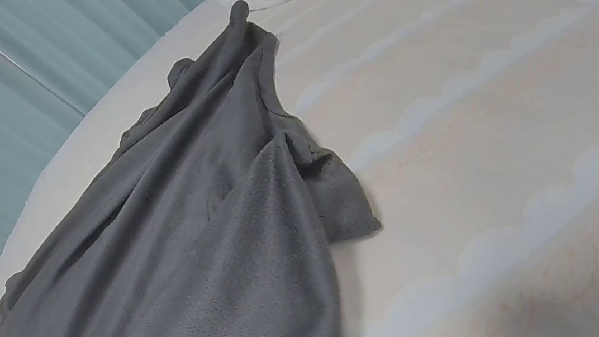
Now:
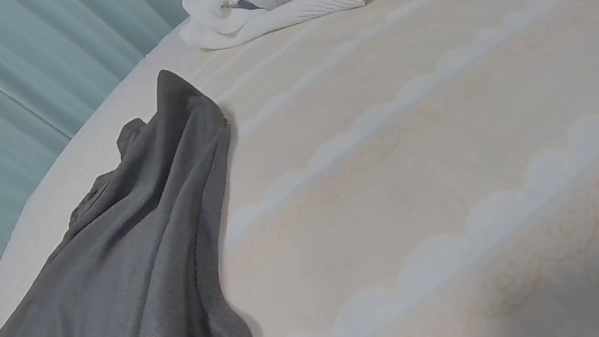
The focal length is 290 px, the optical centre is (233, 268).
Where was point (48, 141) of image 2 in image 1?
[62, 118]
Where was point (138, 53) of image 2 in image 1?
[154, 31]
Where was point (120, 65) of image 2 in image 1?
[136, 44]
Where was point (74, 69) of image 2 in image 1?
[91, 47]
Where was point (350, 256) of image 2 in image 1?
[401, 92]
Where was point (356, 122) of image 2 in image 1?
[391, 32]
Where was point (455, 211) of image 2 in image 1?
[466, 63]
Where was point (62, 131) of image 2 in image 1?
[76, 108]
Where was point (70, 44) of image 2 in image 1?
[88, 23]
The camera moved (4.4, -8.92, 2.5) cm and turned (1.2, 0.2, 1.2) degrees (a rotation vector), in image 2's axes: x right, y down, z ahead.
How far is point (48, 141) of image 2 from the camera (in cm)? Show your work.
Match in image 1: (62, 118)
Lens distortion: too large to triangulate
Depth ≈ 140.1 cm
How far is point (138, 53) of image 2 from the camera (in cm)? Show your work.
Match in image 1: (154, 31)
Lens distortion: too large to triangulate
Depth ≈ 119.2 cm
